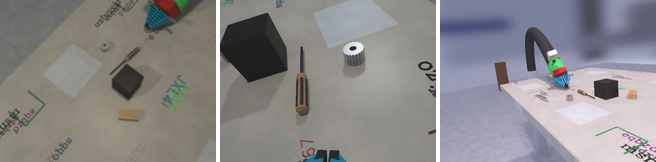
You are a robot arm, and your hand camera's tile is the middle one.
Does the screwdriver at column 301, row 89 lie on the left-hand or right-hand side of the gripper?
From what I can see, left.
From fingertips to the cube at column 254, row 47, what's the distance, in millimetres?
Approximately 140 mm.
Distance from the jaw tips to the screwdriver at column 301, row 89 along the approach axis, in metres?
Something like 0.067 m.
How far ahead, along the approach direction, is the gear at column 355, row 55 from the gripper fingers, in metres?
0.091 m ahead.
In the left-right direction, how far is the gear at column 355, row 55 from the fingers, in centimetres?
2.1 cm to the right, more or less.
